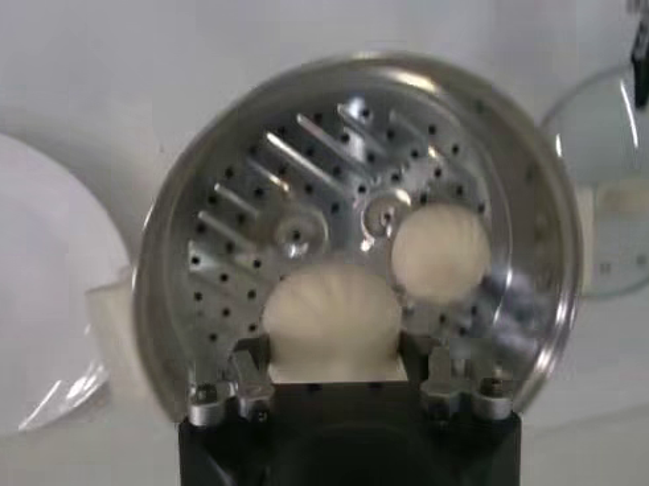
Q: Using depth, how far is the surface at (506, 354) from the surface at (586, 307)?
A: ~32.2 cm.
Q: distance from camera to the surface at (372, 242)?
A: ~34.6 cm.
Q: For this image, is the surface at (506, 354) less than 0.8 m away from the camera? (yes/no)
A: Yes.
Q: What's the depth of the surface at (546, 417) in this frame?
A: ~62.7 cm.
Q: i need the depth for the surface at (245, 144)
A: ~30.9 cm.
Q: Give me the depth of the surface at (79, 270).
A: ~44.0 cm.
